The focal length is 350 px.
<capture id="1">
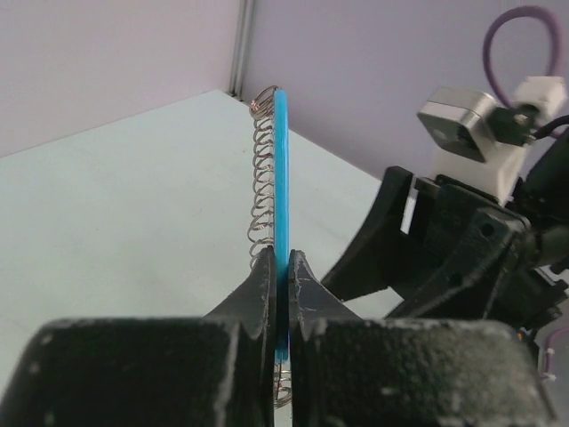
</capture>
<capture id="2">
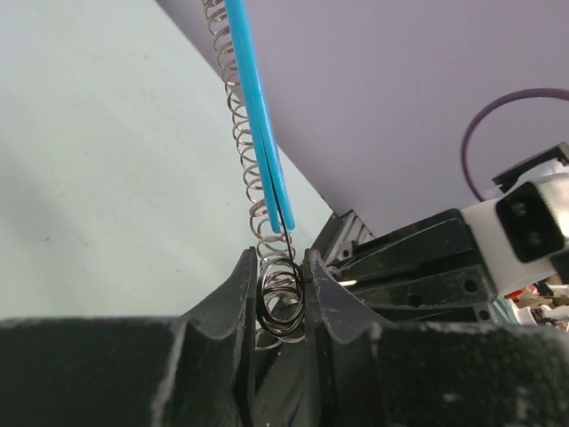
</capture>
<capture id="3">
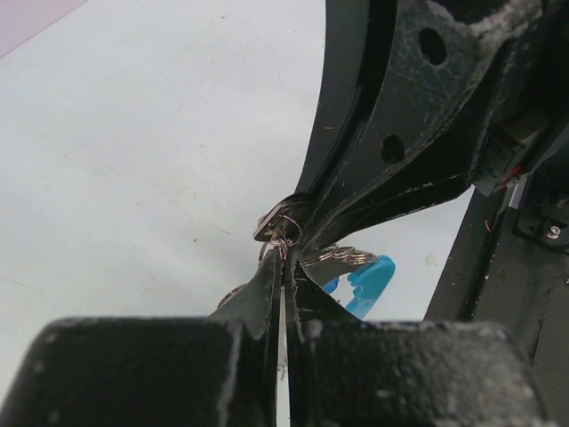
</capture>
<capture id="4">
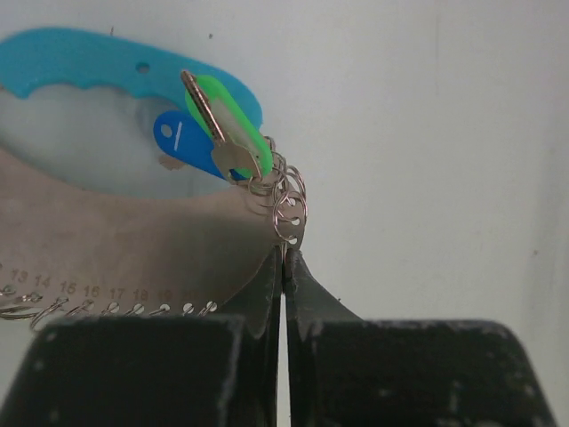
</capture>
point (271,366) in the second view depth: 18.0 inches
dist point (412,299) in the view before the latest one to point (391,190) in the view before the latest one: 9.7 inches
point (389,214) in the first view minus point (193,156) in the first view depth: -17.4 inches
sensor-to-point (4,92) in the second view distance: 15.6 inches
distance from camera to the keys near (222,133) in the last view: 5.4 inches
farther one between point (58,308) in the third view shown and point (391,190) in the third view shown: Point (58,308) in the third view shown
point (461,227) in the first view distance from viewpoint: 8.7 inches
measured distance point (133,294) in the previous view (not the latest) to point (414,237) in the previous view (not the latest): 11.9 inches
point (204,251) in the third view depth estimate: 14.7 inches
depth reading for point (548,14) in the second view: 22.9 inches
